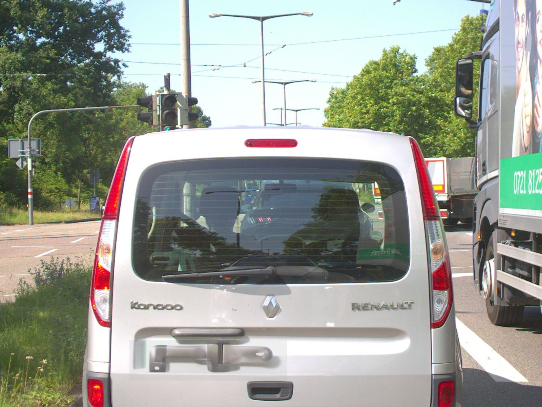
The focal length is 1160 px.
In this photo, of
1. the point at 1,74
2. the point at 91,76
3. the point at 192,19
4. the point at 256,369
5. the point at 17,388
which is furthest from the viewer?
the point at 91,76

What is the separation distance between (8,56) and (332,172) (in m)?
65.7

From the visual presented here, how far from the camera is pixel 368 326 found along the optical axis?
4987 mm

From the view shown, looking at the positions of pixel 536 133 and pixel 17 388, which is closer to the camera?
pixel 17 388

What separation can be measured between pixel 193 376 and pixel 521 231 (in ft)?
20.5

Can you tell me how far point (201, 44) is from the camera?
23.6 meters

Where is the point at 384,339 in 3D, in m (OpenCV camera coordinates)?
(0.49, 0.58, 5.03)

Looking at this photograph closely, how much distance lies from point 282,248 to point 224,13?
54941mm

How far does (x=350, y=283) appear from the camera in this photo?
199 inches

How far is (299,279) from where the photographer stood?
4976mm

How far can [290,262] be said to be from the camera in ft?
16.5

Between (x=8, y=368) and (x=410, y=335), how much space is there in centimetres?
380

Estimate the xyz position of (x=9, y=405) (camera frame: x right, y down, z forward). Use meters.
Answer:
(-1.44, 1.10, 6.40)

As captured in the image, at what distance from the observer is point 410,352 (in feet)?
16.4

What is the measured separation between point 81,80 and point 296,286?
228 ft

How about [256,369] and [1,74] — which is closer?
[256,369]

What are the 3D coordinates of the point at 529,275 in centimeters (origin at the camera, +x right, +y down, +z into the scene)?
(248, 69, 1110)

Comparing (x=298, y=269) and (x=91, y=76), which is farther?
(x=91, y=76)

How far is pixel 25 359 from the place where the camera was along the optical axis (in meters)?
8.03

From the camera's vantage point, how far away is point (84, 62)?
79819mm

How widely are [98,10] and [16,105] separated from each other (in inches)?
316

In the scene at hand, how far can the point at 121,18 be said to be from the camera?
248 feet

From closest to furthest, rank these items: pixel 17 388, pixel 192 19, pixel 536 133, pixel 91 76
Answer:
pixel 17 388 < pixel 536 133 < pixel 192 19 < pixel 91 76
